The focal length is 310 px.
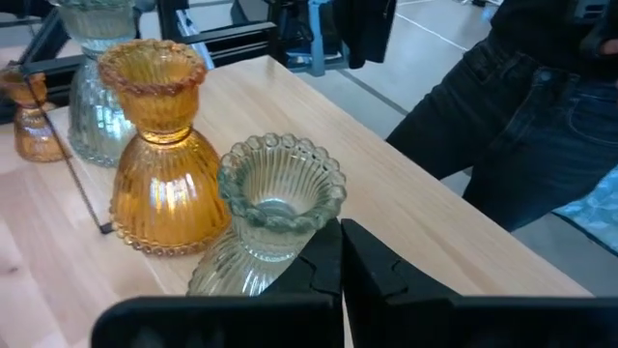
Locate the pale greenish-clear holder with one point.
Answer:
(266,215)

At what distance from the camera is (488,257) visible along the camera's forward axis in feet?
0.656

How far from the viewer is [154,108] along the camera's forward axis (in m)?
0.120

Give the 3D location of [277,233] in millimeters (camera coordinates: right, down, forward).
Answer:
(-10, 17, 95)

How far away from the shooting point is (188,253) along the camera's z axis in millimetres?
166

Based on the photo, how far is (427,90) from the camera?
244.3cm

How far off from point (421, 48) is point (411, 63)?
1.349 ft

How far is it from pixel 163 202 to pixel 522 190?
1.814 feet

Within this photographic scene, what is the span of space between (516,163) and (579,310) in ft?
1.796

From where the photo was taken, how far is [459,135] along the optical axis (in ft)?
1.834

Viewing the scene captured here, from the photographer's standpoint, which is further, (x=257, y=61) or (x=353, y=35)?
(x=353, y=35)

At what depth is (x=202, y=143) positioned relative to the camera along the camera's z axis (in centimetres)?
15.5

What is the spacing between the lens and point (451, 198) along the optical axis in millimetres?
230

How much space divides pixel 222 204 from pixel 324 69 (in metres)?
1.325

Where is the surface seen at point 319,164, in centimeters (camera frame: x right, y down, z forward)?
(0.2, -0.4, 10.4)

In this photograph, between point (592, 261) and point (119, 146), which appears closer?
point (119, 146)

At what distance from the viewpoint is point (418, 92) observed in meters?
2.395

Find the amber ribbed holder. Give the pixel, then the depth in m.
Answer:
[162,165], 0.145 m

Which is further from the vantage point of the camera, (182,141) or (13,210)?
(13,210)
